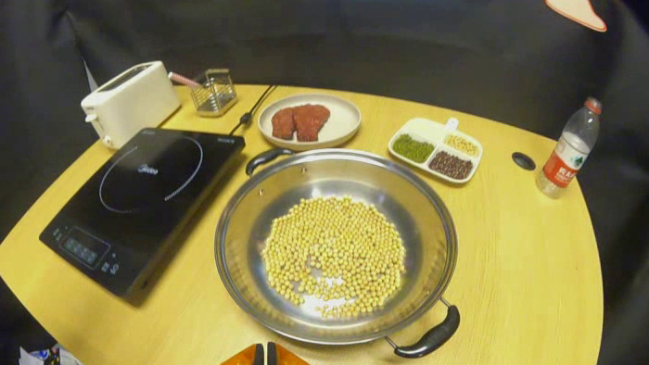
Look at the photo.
<question>From the camera, how far is point 299,243?</question>
<answer>about 37.0 centimetres</answer>
<question>How much distance lies between the divided dish at 436,149 and the white toaster at 129,103, point to point?</question>
<answer>about 62.6 centimetres</answer>
<question>the depth at the white toaster at 129,103?</question>
<answer>about 52.8 centimetres</answer>
<question>Find out if the divided dish at 436,149 is farther than 70 centimetres from the camera
Write 1 for yes and 0 for no.</question>
<answer>0</answer>
